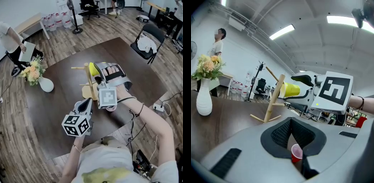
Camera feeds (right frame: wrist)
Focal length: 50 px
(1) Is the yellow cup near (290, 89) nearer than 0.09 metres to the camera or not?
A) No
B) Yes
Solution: A) No
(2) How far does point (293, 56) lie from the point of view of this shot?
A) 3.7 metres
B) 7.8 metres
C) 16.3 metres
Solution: A) 3.7 metres
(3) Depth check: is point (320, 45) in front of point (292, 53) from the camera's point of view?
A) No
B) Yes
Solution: B) Yes
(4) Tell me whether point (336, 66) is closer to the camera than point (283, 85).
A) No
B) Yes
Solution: A) No
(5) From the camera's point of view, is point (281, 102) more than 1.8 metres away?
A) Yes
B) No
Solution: A) Yes
